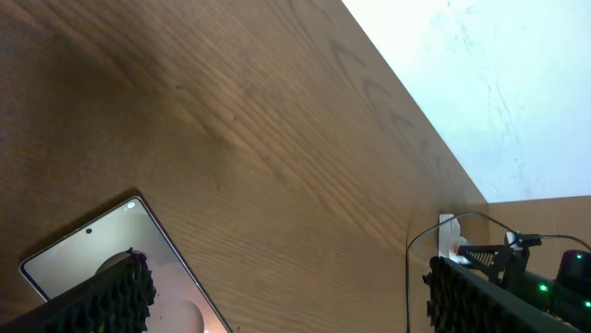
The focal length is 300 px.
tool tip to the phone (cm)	17.8
